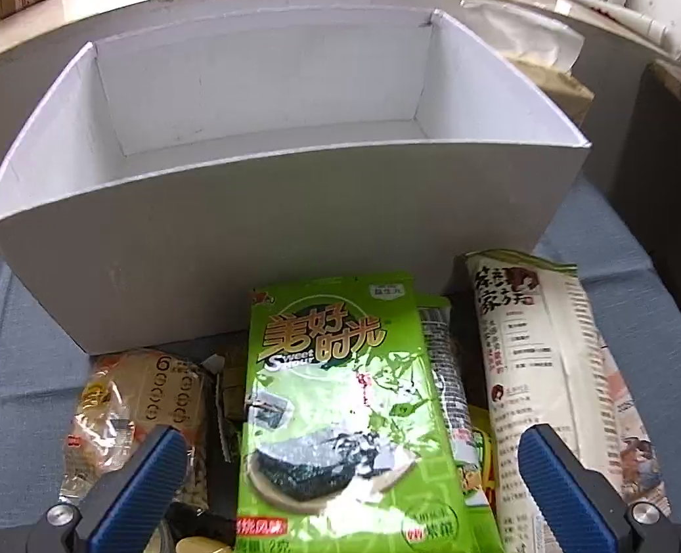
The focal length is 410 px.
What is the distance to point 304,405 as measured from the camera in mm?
137

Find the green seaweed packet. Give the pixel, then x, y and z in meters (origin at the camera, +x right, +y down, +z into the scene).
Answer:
(355, 447), at (0.005, 0.056, 0.124)

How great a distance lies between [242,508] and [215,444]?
0.082 m

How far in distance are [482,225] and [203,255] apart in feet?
0.453

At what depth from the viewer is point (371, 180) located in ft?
0.524

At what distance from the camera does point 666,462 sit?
18.5cm

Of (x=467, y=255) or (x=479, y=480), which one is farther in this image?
(x=467, y=255)

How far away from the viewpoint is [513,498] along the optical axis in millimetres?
126

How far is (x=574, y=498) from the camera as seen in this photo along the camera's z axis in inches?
2.75

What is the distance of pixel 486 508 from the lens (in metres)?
0.124

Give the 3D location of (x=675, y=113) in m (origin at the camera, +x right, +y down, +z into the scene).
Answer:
(0.618, -0.327, 0.516)

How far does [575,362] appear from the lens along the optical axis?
6.05 inches

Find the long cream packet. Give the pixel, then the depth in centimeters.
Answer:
(547, 408), 14.2 centimeters

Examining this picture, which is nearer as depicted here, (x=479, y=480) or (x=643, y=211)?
(x=479, y=480)

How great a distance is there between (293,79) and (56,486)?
34.1 centimetres

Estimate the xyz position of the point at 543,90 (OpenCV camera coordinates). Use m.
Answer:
(0.185, -0.177, 0.314)

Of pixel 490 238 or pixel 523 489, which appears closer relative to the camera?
pixel 523 489

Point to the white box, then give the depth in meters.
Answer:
(284,223), 0.168 meters

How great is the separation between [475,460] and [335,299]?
9.0 cm

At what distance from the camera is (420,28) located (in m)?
0.294
